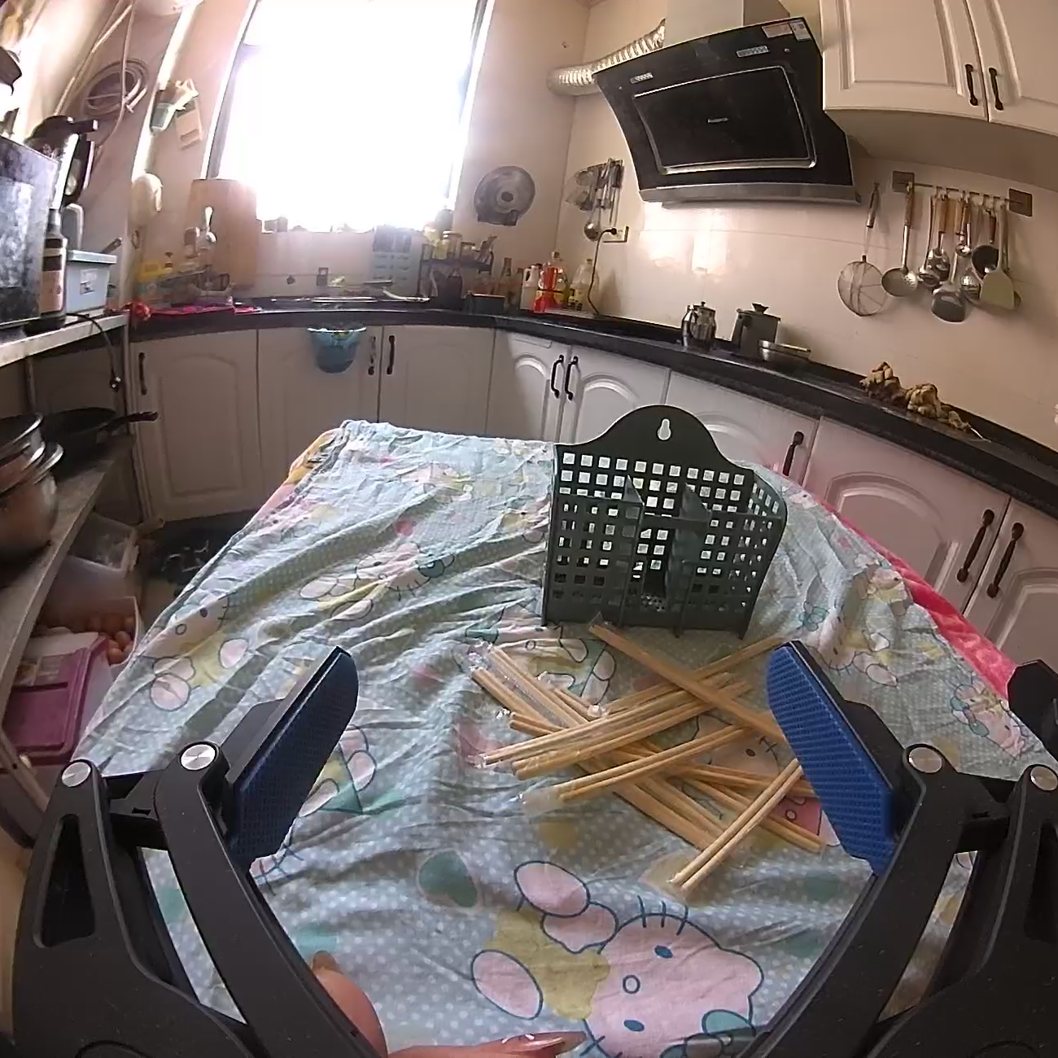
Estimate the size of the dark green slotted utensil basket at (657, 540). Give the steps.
Physical size ≈ 17.7 cm
Opposite edges: (661, 627), (672, 407)
Size in the image = √((672 − 661)² + (627 − 407)²) = 220 px
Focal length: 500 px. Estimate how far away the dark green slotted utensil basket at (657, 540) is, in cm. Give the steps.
Distance from the camera = focal length × physical size / size in the image = 500 × 17.7 / 220 = 40.2 cm
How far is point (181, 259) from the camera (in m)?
1.25
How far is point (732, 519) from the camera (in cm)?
35.3
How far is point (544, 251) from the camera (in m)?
2.17
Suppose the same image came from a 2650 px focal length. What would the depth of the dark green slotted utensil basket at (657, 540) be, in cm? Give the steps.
Distance from the camera = focal length × physical size / size in the image = 2650 × 17.7 / 220 = 213.2 cm
